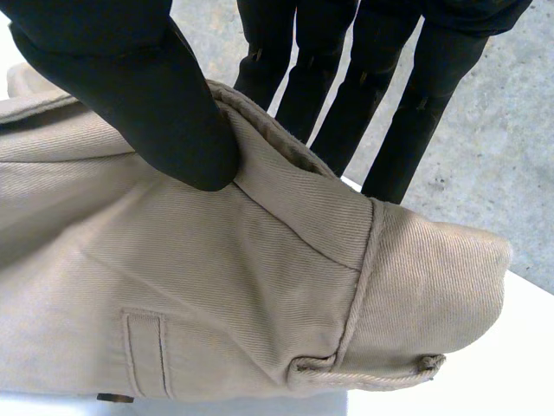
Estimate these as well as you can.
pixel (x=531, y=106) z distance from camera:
49.5 cm
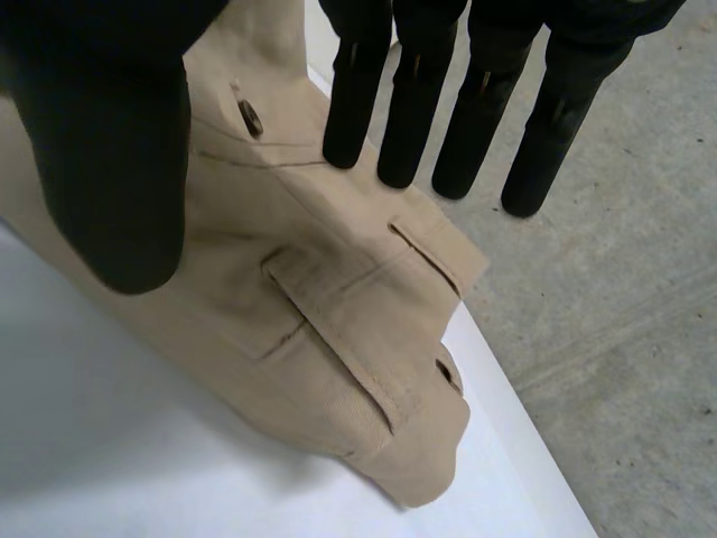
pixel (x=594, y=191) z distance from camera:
52.1 cm
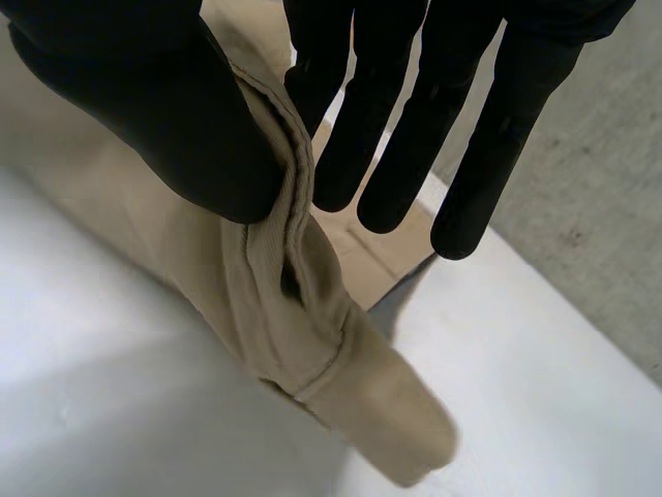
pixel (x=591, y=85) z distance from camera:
54.3 cm
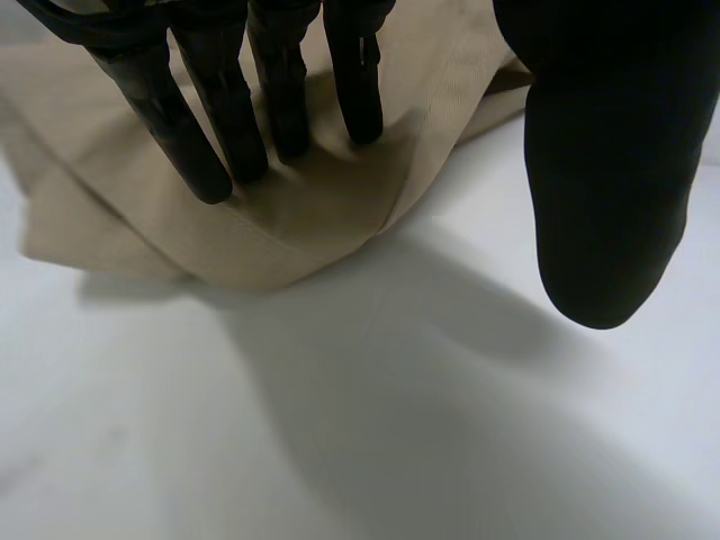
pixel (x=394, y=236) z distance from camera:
26.3 cm
